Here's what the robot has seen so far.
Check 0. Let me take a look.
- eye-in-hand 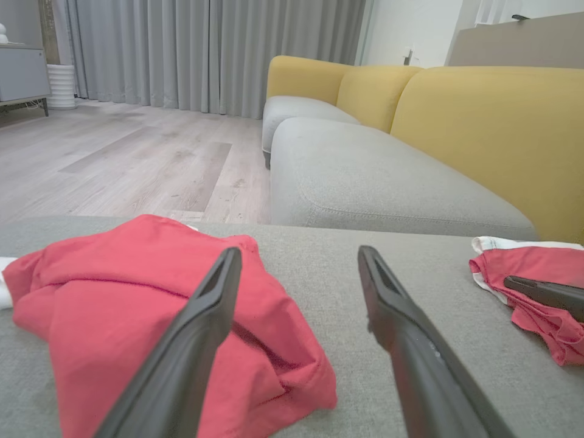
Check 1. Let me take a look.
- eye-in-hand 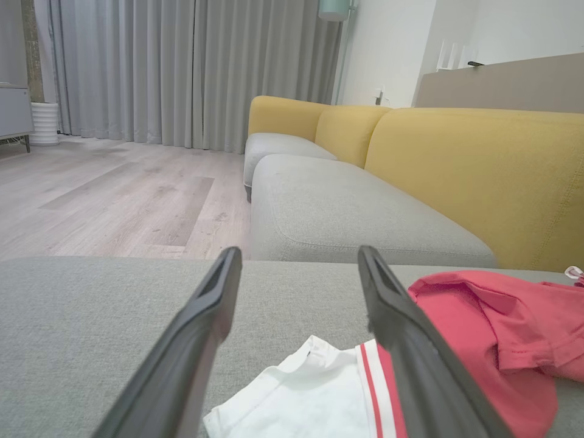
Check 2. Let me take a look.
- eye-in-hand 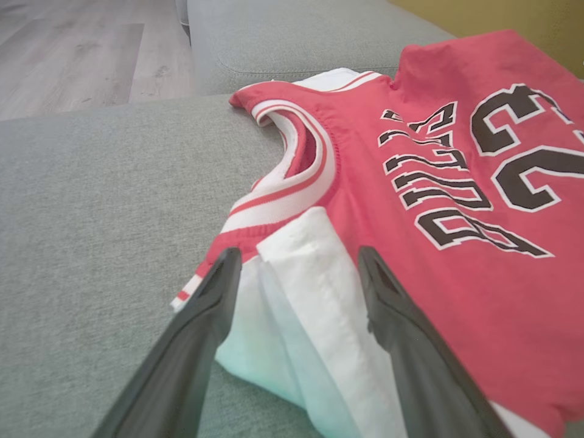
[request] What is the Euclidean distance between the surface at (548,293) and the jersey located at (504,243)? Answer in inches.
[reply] 1.3 inches
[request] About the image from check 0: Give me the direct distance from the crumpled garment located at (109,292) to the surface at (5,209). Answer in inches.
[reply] 49.6 inches
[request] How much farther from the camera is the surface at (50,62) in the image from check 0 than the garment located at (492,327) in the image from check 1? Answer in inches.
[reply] 88.0 inches
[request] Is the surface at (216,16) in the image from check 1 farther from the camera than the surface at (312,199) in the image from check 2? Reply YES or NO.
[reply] YES
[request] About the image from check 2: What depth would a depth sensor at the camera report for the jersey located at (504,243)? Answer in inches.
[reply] 6.0 inches
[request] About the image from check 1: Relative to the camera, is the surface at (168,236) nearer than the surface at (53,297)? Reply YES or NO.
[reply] NO
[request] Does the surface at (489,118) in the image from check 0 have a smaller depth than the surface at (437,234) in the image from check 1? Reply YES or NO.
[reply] NO
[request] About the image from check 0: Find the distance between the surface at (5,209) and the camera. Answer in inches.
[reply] 40.2 inches
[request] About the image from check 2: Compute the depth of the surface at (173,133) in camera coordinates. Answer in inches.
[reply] 9.4 inches
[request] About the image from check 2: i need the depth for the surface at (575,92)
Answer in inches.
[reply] 8.0 inches
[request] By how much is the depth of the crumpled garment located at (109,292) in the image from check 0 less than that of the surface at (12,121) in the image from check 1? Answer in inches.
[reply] 75.1 inches
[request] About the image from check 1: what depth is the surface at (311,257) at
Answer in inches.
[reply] 23.7 inches
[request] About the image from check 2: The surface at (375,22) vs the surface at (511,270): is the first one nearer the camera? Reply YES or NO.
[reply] NO
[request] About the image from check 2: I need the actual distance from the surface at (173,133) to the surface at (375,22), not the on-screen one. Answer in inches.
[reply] 21.7 inches
